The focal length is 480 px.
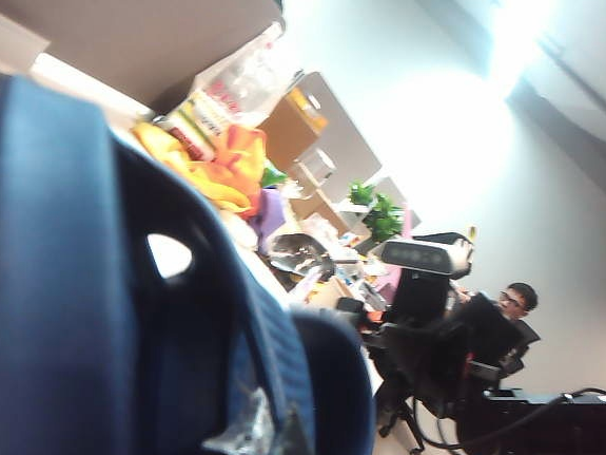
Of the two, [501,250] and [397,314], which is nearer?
[397,314]

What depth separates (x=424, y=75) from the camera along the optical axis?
3.898m

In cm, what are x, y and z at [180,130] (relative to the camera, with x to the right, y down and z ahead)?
(-22.2, -17.7, 88.3)

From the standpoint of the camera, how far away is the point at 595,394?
434 mm

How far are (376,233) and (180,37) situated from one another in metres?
0.929

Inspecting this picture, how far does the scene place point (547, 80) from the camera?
3736 mm

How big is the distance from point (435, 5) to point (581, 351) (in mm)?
3070

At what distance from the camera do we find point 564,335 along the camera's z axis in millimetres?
3854

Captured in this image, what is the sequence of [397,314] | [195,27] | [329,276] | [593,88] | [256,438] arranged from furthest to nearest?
[593,88] → [329,276] → [195,27] → [397,314] → [256,438]

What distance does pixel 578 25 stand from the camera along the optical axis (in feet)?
10.282

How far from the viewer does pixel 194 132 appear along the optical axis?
89.0 cm

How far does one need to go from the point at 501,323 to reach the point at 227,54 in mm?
755

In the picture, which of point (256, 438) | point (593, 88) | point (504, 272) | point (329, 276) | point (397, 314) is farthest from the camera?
point (504, 272)

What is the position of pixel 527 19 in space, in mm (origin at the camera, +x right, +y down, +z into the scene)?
(1629, -1507, 3433)

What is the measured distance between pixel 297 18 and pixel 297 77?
9.825 ft

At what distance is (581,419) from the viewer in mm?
413

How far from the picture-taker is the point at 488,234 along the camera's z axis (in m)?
3.868

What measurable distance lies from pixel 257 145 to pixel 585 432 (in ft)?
2.337

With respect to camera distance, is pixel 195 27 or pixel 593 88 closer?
pixel 195 27

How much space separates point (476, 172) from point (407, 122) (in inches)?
27.59

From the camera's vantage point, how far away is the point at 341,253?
1108 mm

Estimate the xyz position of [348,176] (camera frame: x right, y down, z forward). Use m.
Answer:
(0.197, -0.220, 2.066)

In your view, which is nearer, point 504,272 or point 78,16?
point 78,16
